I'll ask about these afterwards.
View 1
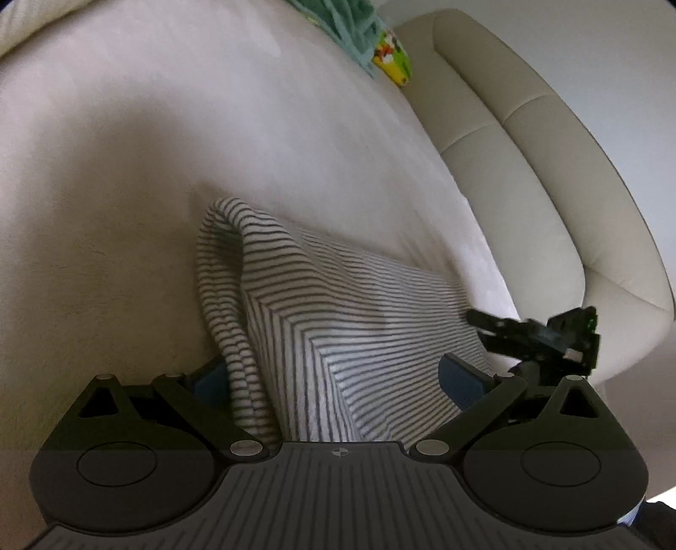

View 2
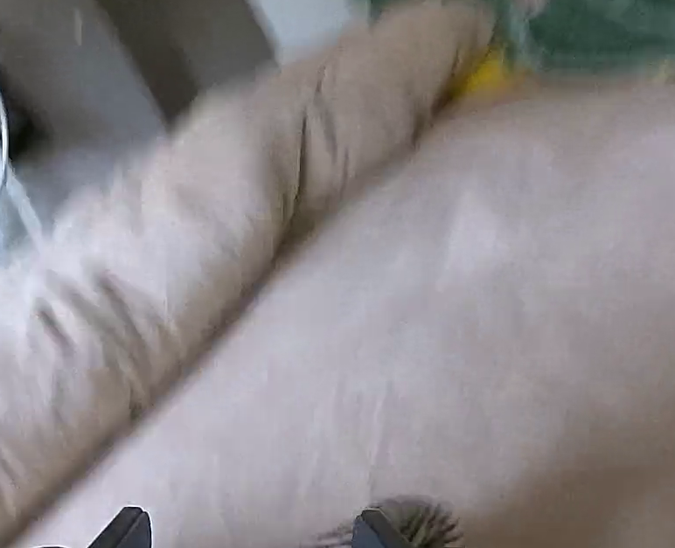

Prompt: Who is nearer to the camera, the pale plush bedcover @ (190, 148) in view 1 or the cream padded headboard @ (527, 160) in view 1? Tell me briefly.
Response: The pale plush bedcover is closest.

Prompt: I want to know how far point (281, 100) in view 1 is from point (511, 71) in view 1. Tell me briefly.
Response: Just about 44.6 in.

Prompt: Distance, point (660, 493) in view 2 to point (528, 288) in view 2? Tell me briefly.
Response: roughly 8.4 in

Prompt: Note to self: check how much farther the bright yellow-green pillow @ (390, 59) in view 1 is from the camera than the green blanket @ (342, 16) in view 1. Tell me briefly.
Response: Roughly 12.4 in farther from the camera.

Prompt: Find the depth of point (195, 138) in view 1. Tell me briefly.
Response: Its depth is about 7.5 in.

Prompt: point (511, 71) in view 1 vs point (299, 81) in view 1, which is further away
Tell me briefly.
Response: Point (511, 71) in view 1 is deeper.

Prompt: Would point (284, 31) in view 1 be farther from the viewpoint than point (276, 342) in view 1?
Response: yes

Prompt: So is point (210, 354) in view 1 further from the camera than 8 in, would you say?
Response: no

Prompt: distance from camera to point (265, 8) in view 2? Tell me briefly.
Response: Depth: 98.7 in.

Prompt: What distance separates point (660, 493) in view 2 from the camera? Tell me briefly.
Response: Approximately 9.5 in.

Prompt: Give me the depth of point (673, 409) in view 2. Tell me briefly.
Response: Maybe 11.1 in.

